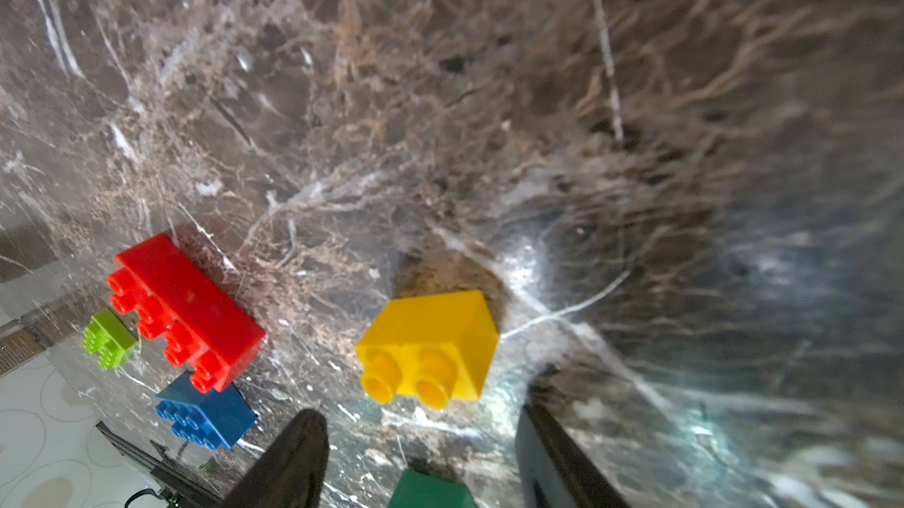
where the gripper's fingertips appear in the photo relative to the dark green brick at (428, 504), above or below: Above.
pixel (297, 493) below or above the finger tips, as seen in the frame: Below.
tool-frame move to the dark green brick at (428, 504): Right 0.2 cm, down 6.2 cm, forward 1.3 cm.
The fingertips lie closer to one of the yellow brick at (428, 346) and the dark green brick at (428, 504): the yellow brick.
